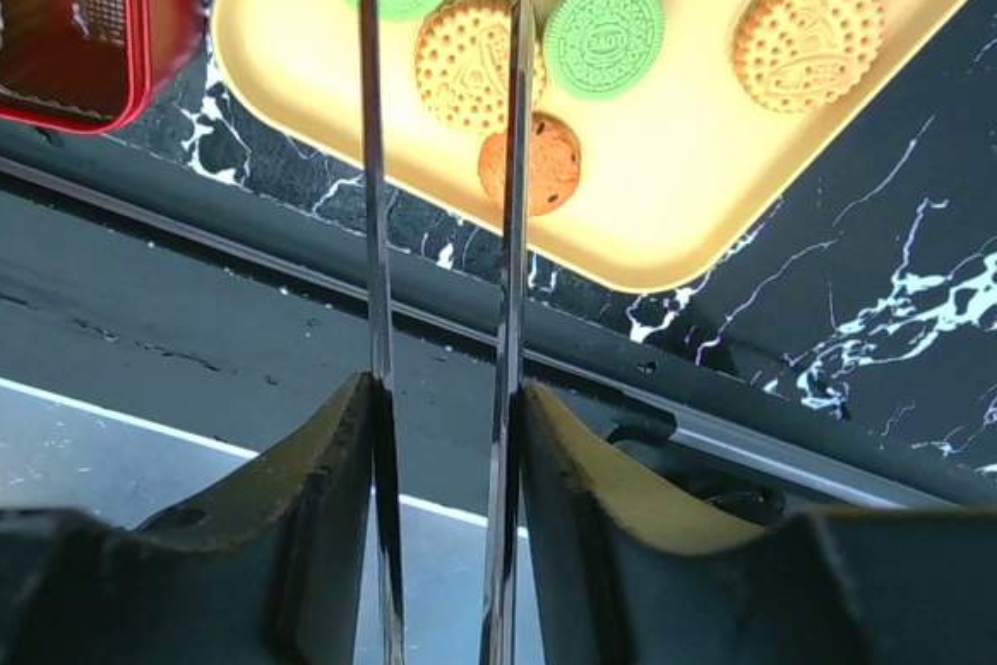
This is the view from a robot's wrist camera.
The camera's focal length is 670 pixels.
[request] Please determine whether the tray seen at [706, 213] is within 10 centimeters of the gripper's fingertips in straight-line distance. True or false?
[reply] false
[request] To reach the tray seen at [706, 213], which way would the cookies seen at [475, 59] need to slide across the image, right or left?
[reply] right
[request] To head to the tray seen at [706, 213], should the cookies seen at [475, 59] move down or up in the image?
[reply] down
